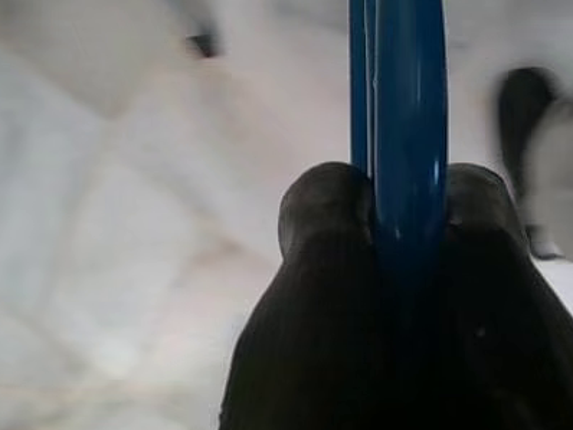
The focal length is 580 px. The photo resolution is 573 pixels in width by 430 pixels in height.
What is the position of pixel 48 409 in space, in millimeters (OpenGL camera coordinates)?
(-310, -253, -807)

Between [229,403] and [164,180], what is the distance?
0.61m

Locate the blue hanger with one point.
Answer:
(408, 43)

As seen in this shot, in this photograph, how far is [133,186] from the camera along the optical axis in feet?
2.20

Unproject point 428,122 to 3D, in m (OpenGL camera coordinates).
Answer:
(0.017, 0.011, -0.068)

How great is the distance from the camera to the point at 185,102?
0.62m

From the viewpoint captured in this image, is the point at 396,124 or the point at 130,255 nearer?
the point at 396,124

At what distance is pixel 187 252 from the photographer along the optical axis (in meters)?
0.67

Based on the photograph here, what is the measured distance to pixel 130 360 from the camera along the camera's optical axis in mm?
736

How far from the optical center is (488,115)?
0.55 m

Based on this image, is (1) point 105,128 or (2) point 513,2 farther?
(1) point 105,128

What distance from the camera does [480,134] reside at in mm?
556

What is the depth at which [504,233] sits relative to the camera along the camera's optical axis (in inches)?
2.76

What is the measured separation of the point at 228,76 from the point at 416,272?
1.828ft

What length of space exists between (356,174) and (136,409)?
2.434 ft

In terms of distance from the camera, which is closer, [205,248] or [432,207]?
[432,207]

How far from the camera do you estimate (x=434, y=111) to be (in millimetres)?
68

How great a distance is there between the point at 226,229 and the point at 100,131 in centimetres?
18.1
